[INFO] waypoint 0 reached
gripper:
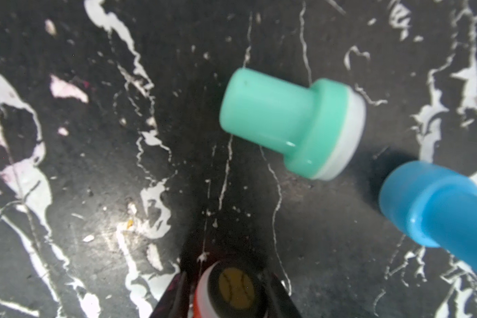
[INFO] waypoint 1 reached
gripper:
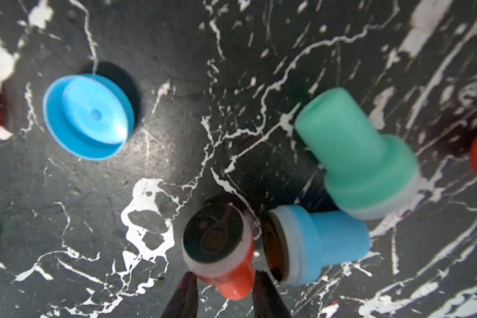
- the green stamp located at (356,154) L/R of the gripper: Right.
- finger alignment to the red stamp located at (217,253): Left: 4 mm and up: 25 mm.
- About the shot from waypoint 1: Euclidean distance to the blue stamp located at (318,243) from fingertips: 41 mm.
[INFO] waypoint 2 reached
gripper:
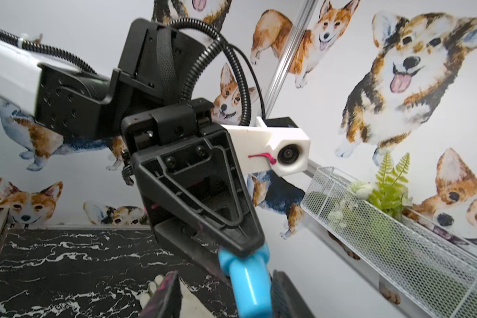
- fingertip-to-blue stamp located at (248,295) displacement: Right: 9 mm, down: 10 mm and forward: 2 mm.
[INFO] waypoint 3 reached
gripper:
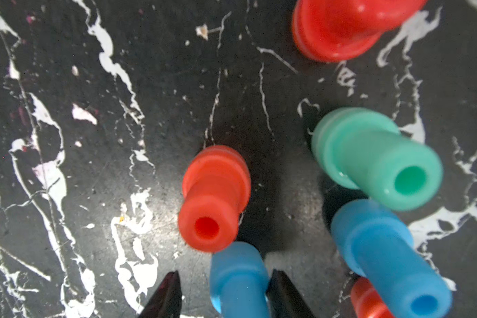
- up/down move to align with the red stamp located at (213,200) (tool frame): Up: 48 mm.
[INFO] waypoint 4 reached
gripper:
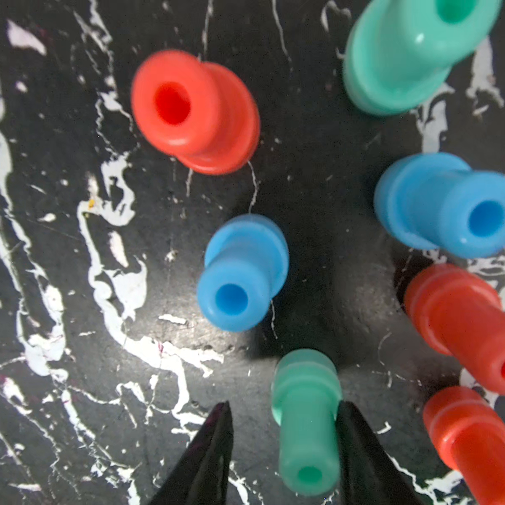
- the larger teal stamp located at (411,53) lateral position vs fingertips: Right: 24 mm.
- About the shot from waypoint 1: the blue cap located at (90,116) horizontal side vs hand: Left.
